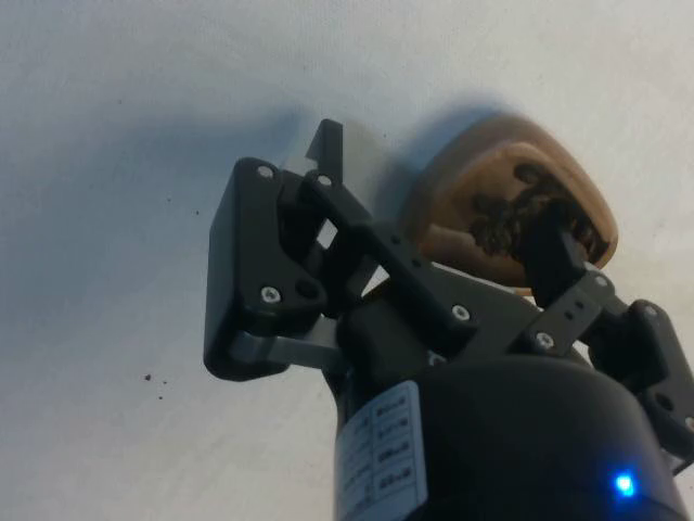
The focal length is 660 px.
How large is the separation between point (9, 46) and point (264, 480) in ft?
0.916

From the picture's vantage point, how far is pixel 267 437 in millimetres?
377

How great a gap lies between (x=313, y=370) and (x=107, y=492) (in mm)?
160

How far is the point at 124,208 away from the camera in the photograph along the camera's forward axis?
269 mm

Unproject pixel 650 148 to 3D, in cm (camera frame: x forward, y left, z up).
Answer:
(27.1, -12.3, 5.0)

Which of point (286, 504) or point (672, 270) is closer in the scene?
point (672, 270)

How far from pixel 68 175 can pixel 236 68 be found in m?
0.080

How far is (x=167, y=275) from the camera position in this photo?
0.293 metres

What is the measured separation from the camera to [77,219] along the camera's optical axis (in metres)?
0.270

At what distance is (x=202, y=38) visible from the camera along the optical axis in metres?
0.227

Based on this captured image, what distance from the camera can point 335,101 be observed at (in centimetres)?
24.6

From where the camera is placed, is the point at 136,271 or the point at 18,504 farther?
the point at 18,504

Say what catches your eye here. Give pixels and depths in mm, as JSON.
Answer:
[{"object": "cup", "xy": [477, 174], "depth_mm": 253}]

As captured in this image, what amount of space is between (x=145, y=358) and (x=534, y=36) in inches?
8.95

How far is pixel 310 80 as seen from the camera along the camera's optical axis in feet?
0.787

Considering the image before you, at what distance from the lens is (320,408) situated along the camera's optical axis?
14.30 inches

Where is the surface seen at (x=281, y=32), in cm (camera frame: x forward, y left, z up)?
(22.8, 2.3, 8.2)
